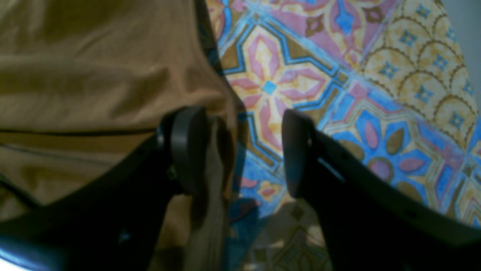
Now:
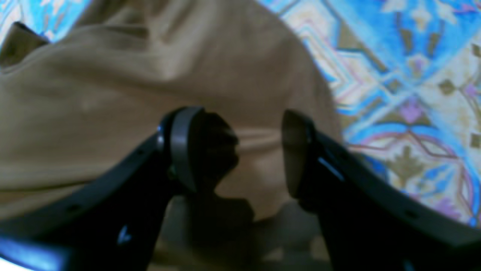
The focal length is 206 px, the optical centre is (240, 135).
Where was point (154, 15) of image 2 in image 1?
out of view
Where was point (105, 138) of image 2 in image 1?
out of view
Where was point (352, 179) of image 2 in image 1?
on the gripper
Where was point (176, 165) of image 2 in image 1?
on the gripper
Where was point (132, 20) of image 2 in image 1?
out of view
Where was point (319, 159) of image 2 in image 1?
on the gripper
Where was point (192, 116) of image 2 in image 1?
on the gripper
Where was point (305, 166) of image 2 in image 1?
on the gripper
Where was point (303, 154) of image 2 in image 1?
on the gripper
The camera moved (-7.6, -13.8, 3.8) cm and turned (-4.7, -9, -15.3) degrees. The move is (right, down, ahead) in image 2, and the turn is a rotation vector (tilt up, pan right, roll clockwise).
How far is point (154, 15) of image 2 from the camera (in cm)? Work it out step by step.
Same point in image 1: out of view, so can't triangulate
Depth ≈ 12.4 cm
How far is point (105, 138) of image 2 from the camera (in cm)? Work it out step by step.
Same point in image 1: out of view, so can't triangulate
Depth ≈ 11.6 cm
